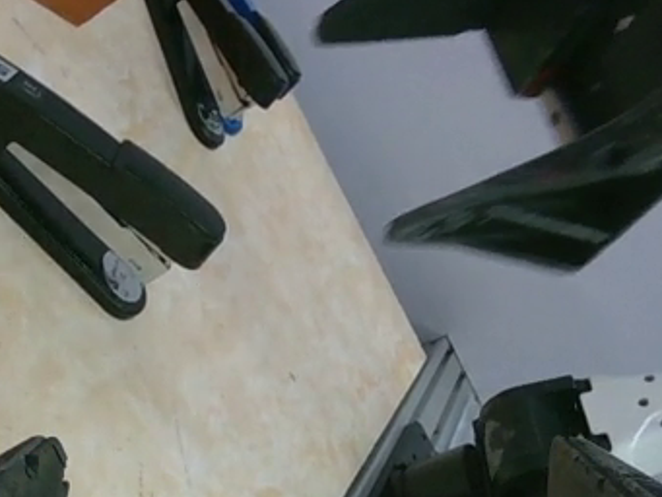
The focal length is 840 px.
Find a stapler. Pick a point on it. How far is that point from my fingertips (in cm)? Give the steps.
Where the fingertips would meet: at (302, 454), depth ≈ 14.9 cm
Stapler: at (121, 220), depth ≈ 38.9 cm
Forward = object depth - fingertip depth = 38.9 - 14.9 = 24.0 cm
Right of the fingertips ≈ -8.4 cm
Down from the fingertips ≈ -7.7 cm
Distance = sqrt(forward^2 + right^2 + down^2) = sqrt(24.0^2 + (-8.4)^2 + (-7.7)^2) = 26.6 cm
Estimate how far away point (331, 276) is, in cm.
69.6
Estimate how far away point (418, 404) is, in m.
0.750
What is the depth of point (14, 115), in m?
0.356
